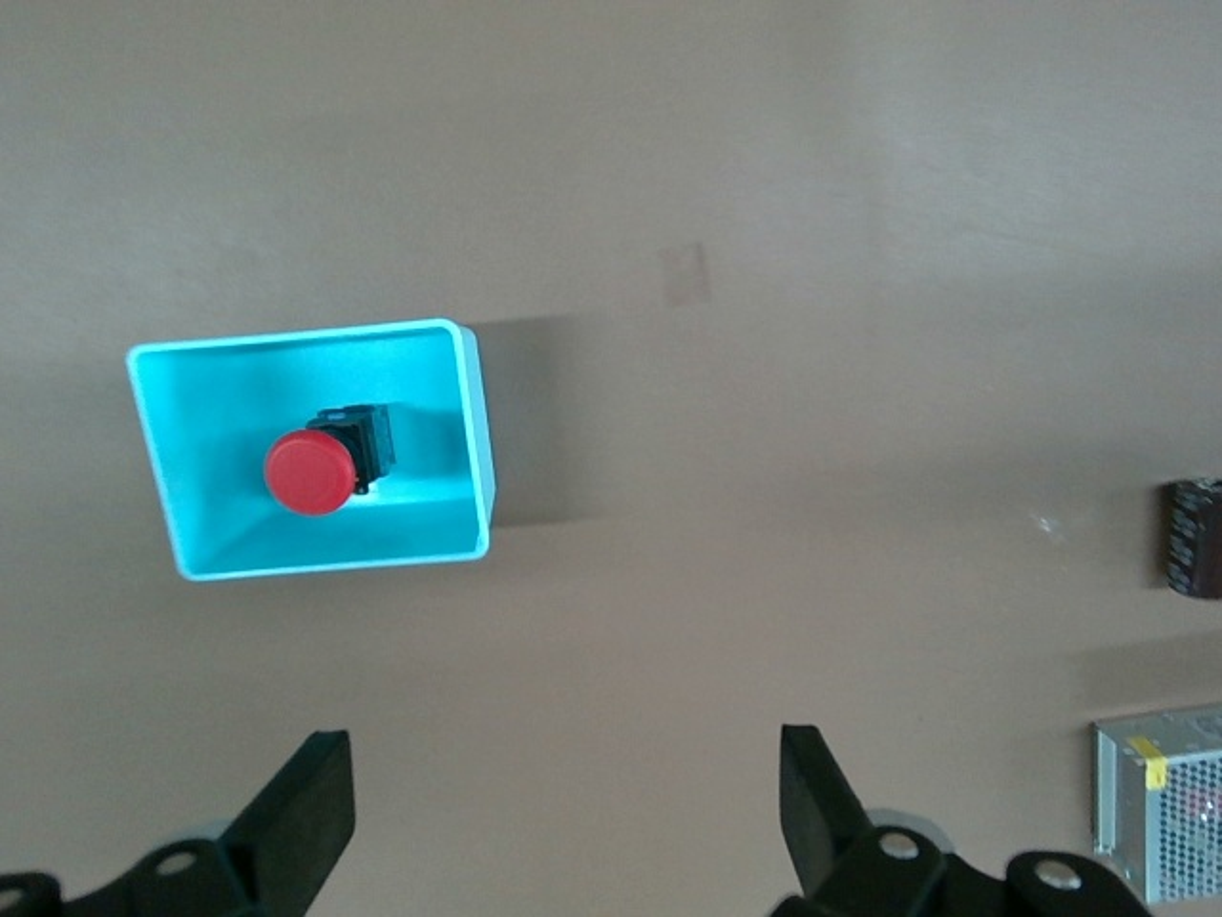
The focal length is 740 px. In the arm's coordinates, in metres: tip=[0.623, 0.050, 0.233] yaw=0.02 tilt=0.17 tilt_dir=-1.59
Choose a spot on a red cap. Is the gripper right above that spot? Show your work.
Red cap: pixel (308, 469)
Where the gripper would land: (600, 465)
Error right in the picture ≈ -0.124 m
Error up in the picture ≈ 0.022 m
Picture right, in the arm's axes = (cos(yaw), sin(yaw)) = (cos(0.02), sin(0.02)) = (1.000, 0.020)
Picture up, in the arm's axes = (-sin(yaw), cos(yaw)) = (-0.020, 1.000)
Move = error right × picture right + error up × picture up = -0.124 × (1.000, 0.020) + 0.022 × (-0.020, 1.000) = (-0.124, 0.020) m
Goal = tip + move = (0.623, 0.050) + (-0.124, 0.020) = (0.499, 0.070) m
Length of the move = √((-0.124)² + 0.020²) = 0.126 m
Lined up (within 0.02 m)? 0.126 ≥ 0.02, so no
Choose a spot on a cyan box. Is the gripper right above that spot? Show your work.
Cyan box: pixel (218, 400)
Where the gripper would land: (600, 465)
Error right in the picture ≈ -0.190 m
Error up in the picture ≈ 0.044 m
Picture right, in the arm's axes = (cos(yaw), sin(yaw)) = (cos(0.02), sin(0.02)) = (1.000, 0.020)
Picture up, in the arm's axes = (-sin(yaw), cos(yaw)) = (-0.020, 1.000)
Move = error right × picture right + error up × picture up = -0.190 × (1.000, 0.020) + 0.044 × (-0.020, 1.000) = (-0.191, 0.040) m
Goal = tip + move = (0.623, 0.050) + (-0.191, 0.040) = (0.432, 0.090) m
Length of the move = √((-0.191)² + 0.040²) = 0.195 m
Lined up (within 0.02 m)? 0.195 ≥ 0.02, so no
